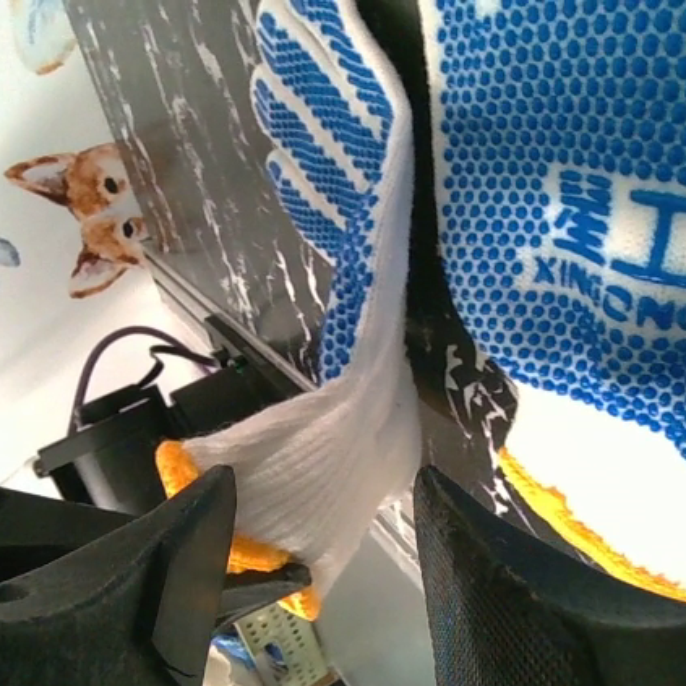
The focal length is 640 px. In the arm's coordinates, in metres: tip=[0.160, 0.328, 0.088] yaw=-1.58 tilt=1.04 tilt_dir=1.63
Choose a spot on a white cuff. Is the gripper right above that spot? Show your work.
White cuff: pixel (334, 437)
Spot straight below the gripper: (521, 380)
Error right in the image: about -0.012 m
Error up in the image: about -0.003 m
Image right, in the arm's axes = (cos(yaw), sin(yaw)) = (cos(-1.58), sin(-1.58)) = (-0.009, -1.000)
Image up, in the arm's axes = (-sin(yaw), cos(yaw)) = (1.000, -0.009)
Move = error right * image right + error up * image up = -0.012 * (-0.009, -1.000) + (-0.003) * (1.000, -0.009) = (-0.003, 0.012) m
Goal = tip + move = (0.160, 0.328) + (-0.003, 0.012) = (0.157, 0.340) m
Distance to move = sqrt((-0.003)^2 + 0.012^2) = 0.012 m
Lined up (within 0.02 m)? 0.012 < 0.02, so yes
